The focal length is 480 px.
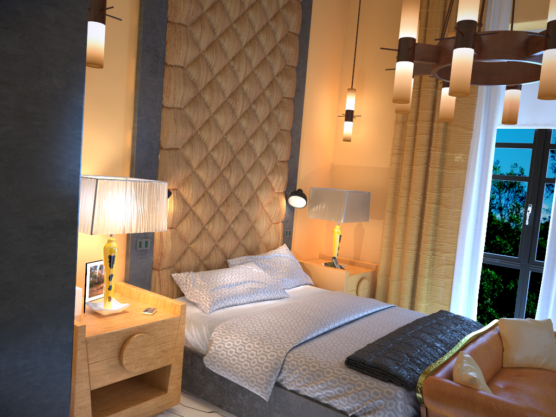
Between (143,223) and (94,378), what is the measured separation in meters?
0.86

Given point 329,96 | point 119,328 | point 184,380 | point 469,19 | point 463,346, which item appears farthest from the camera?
point 329,96

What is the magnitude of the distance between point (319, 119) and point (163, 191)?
2625 millimetres

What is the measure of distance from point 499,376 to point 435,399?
0.97 meters

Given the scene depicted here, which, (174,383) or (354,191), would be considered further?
(354,191)

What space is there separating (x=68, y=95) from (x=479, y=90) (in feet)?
12.0

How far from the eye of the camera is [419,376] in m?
2.49

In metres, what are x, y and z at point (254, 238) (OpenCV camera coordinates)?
(-0.21, 0.18, 4.30)

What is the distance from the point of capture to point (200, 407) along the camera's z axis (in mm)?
3075

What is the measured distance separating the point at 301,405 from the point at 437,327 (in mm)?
1137

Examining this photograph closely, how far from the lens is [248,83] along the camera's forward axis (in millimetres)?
4011

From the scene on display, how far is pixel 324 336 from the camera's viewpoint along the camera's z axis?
3.01m

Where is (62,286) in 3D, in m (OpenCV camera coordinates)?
(-0.77, 0.24, 1.71)

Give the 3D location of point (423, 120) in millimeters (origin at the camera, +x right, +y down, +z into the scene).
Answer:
(1351, -907, 4463)

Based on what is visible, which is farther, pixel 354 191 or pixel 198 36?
pixel 354 191

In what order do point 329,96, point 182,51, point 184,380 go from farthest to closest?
point 329,96 → point 182,51 → point 184,380

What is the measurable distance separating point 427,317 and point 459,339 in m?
0.37

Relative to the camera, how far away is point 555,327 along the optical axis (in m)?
3.89

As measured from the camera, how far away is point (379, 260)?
4.79m

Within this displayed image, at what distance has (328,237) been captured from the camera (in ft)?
17.7

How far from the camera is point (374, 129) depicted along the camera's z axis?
5.02 meters

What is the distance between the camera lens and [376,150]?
5.01m

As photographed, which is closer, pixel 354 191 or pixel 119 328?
pixel 119 328
